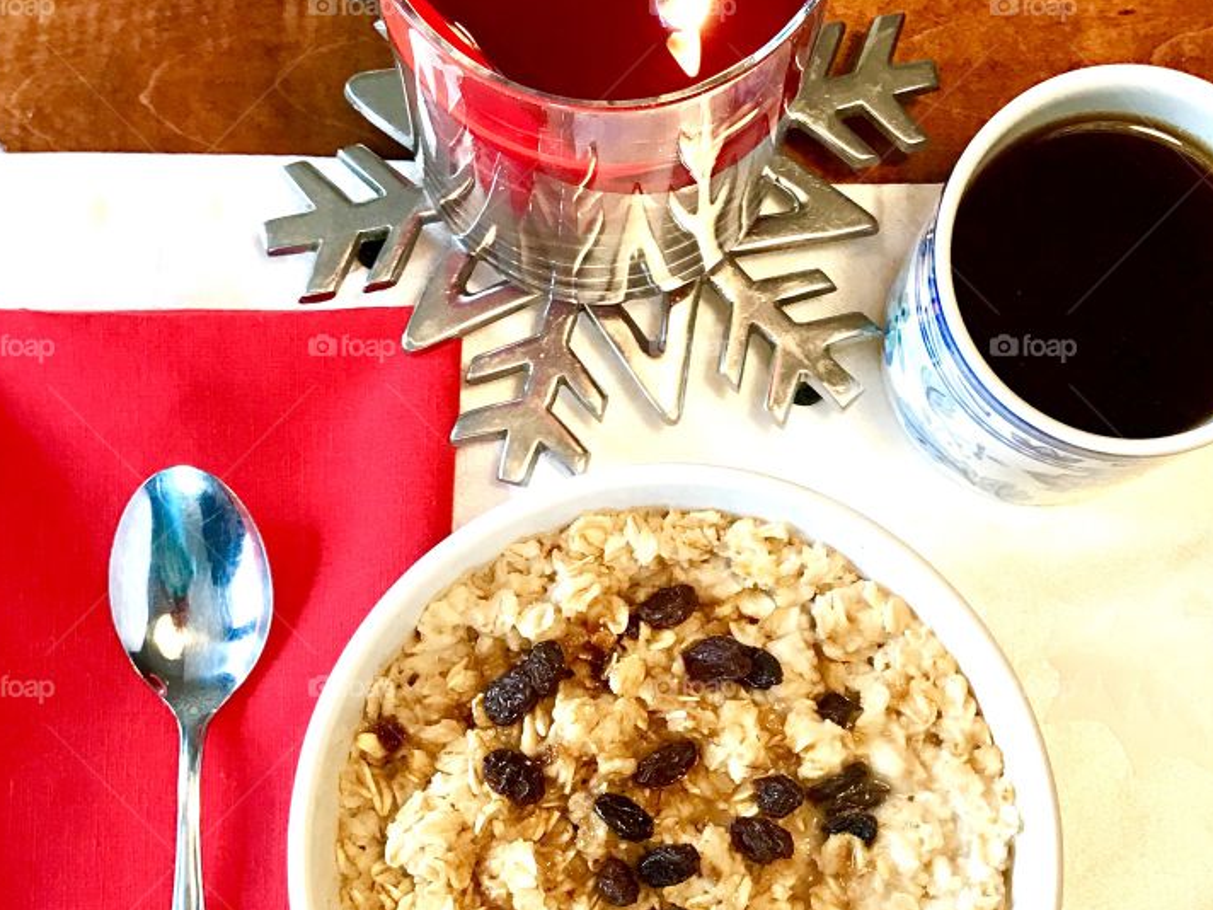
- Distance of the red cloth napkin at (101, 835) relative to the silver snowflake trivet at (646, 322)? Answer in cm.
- 17.1 cm
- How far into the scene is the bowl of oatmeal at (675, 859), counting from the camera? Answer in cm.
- 52.0 cm
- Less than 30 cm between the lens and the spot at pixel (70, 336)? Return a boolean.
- False
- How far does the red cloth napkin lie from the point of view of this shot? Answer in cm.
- 55.0 cm
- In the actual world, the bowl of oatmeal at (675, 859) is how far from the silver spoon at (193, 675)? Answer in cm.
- 11.9 cm
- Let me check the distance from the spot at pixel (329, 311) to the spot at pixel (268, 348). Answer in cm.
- 1.7 cm
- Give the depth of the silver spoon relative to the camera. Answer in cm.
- 54.9 cm
